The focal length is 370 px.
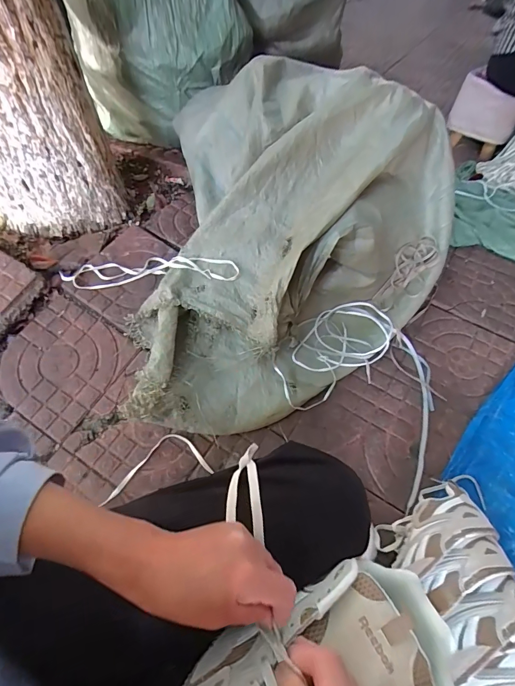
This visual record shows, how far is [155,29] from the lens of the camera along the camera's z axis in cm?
101.8

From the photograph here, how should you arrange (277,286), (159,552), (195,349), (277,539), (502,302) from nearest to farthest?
(159,552) < (277,539) < (277,286) < (195,349) < (502,302)

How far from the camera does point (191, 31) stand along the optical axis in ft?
3.367

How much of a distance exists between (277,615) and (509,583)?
0.437 meters

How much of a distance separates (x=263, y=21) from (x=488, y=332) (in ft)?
3.745

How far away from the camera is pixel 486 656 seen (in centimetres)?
45.1

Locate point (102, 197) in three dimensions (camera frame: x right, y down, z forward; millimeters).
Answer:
(-399, -376, 944)

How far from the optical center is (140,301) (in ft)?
2.848

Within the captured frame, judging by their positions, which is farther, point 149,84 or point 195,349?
point 149,84

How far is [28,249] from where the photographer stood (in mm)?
901

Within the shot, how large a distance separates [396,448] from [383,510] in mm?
124

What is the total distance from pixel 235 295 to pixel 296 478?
526mm

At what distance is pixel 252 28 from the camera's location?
113.9cm

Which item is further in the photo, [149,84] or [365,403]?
[149,84]

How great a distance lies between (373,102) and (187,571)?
3.031 ft

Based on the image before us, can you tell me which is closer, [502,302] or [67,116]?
[67,116]

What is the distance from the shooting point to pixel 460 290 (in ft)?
3.230

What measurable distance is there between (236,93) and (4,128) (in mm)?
519

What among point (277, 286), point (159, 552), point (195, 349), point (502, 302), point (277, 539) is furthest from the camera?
point (502, 302)

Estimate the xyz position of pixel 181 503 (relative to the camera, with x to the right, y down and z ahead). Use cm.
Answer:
(-7.1, 15.1, 34.3)

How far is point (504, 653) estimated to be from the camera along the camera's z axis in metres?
0.454

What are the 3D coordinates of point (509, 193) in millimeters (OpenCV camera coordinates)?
(911, -538, 1319)

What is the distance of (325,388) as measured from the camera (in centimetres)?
79.4
